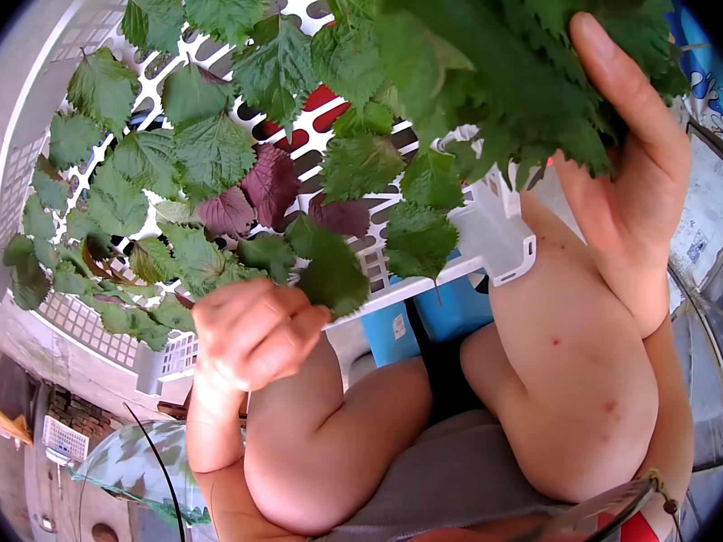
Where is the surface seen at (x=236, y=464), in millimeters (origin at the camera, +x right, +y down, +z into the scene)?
(-143, 223, 237)

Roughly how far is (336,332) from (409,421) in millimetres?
663

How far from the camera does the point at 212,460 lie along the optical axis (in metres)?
0.231

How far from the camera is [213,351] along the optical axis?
0.149m

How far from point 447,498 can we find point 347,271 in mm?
207

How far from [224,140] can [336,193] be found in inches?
4.16

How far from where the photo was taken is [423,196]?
24.9 cm

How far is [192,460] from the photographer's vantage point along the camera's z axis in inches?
9.29

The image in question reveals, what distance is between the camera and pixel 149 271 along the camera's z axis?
24.2 cm

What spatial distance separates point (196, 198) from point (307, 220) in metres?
0.103

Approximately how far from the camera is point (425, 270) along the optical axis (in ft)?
0.778

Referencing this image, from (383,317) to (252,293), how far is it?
0.486 m

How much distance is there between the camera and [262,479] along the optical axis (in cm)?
19.4

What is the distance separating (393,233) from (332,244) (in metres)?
0.073

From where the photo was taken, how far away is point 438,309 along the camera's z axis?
459mm

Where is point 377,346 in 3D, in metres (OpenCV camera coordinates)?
(0.038, 0.176, 0.631)

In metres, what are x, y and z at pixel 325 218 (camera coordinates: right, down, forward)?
(-0.033, -0.049, 0.250)

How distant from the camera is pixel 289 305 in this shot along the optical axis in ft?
0.531
